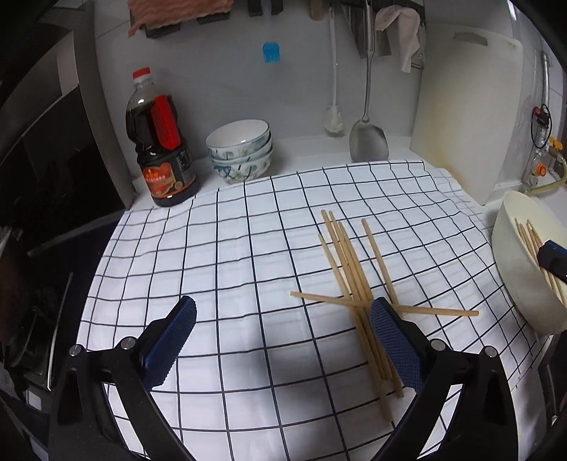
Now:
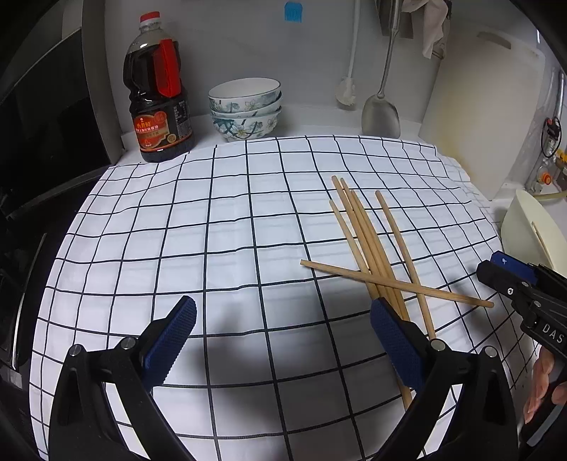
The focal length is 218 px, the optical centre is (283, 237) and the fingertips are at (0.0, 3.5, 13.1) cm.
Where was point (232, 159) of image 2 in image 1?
[233, 202]
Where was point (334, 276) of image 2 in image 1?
[320, 302]
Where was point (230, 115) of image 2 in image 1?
[227, 161]
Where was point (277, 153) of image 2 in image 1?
[272, 193]
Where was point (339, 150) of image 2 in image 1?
[328, 182]
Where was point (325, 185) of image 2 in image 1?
[315, 219]
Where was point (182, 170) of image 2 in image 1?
[191, 216]
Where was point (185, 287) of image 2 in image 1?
[202, 317]
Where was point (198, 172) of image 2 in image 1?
[205, 217]
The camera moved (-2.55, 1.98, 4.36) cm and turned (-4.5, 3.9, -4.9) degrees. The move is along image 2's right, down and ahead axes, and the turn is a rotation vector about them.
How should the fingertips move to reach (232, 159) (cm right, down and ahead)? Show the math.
Match in image 1: (233, 202)
Lens distortion: too large to triangulate
Estimated depth ~ 28.2 cm
Right of the camera ~ -7.1 cm
Down from the camera ~ -10.8 cm
From the fingertips = (right, down, depth) - fingertips = (-7.1, -10.8, 28.2) - (0.0, 3.5, 13.1) = (-7.1, -14.3, 15.1) cm
Would the fingertips close on that exact spot? no
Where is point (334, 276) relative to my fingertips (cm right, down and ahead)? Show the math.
Match in image 1: (320, 302)
Lens distortion: small
Corrected for the turn = (320, 302) rotated by (4.5, -3.9, 4.9) degrees = (300, 285)
Parallax in x = 300 - 334 = -34 px
Pixels from centre = 300 - 283 = 17 px
Depth = (focal length * move right - pixels from centre * move ahead) / parallax = (218 * (-2.55) - 17 * 4.36) / (-34) = (-555.9 - 74.12) / (-34) = -630.02 / (-34) = 18.5 cm
Right of the camera ~ 4.5 cm
Down from the camera ~ 3.4 cm
From the fingertips = (right, down, depth) - fingertips = (4.5, 3.4, 18.5) - (0.0, 3.5, 13.1) = (4.5, -0.1, 5.4) cm
Would the fingertips close on that exact spot? no
